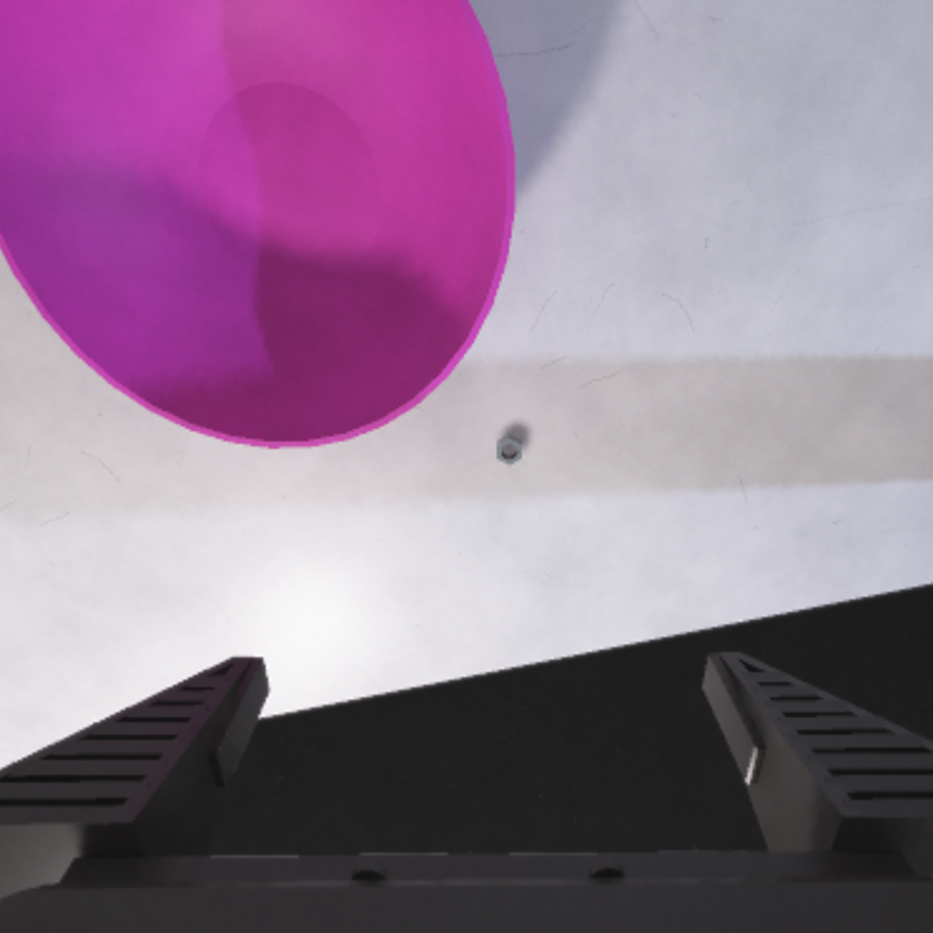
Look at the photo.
* **lateral gap from the gripper to the nut (m; count right as positive):** 0.013
* **lateral gap from the gripper to the bowl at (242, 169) (m; count right as positive):** -0.102
* **lateral gap from the gripper to the point at (487, 628) (m; count right as positive):** 0.002
* **lateral gap from the gripper to the point at (226, 159) (m; positive means right):** -0.108
* **the bowl forward offset from the jaw tips along the gripper's axis (m):** 0.199
* **the nut offset from the gripper tips along pointing direction (m):** 0.197
